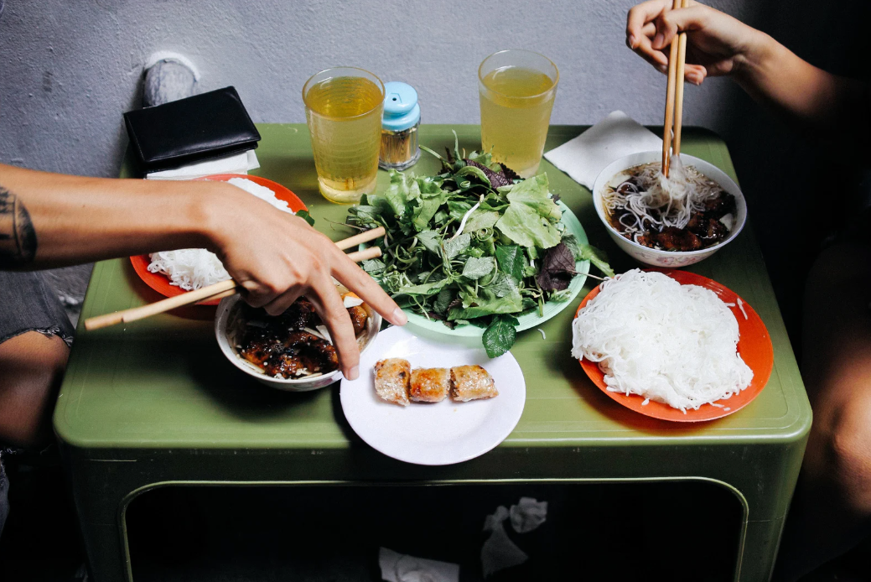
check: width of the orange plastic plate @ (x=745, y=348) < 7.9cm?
nope
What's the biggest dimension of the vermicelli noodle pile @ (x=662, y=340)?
14.9cm
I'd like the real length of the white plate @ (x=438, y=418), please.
14.7cm
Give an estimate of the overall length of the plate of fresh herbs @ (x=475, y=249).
23.6cm
